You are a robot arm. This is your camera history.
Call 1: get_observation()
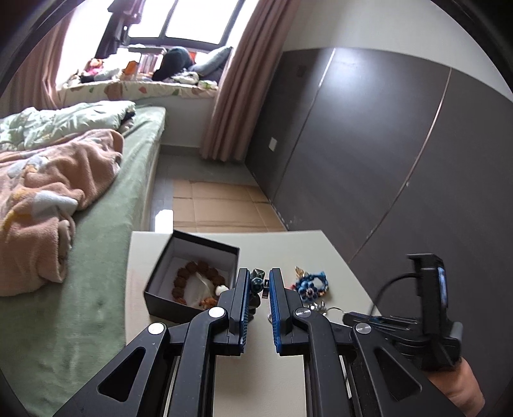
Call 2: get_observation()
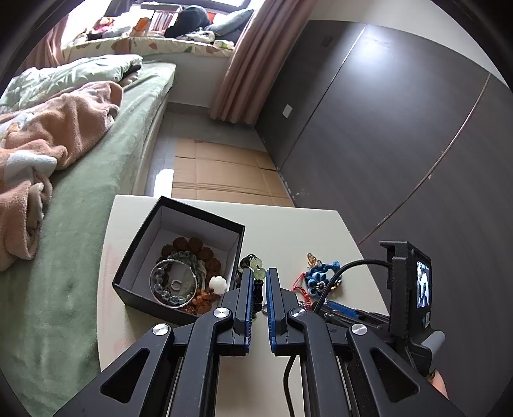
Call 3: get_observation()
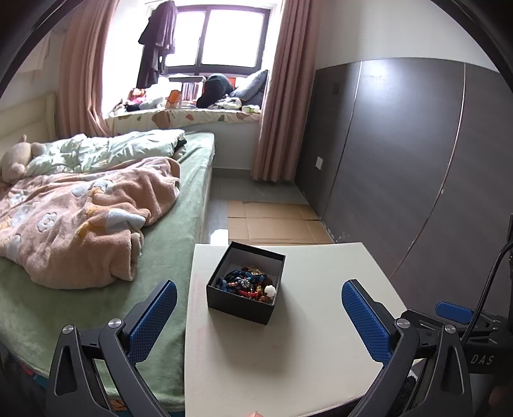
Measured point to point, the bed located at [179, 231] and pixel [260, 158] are 1.335 m apart.
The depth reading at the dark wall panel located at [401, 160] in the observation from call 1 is 0.563 m.
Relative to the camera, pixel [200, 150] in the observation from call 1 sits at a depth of 1.603 m.
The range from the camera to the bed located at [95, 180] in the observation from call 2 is 0.232 m.
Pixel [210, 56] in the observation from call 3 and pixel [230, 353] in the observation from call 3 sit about 2.859 m from each other.
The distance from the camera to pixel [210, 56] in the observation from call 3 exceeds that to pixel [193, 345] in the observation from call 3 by 1.564 m.
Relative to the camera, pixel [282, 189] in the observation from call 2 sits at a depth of 1.191 m.
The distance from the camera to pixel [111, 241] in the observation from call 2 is 0.191 m.
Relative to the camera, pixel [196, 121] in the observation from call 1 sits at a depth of 1.471 m.
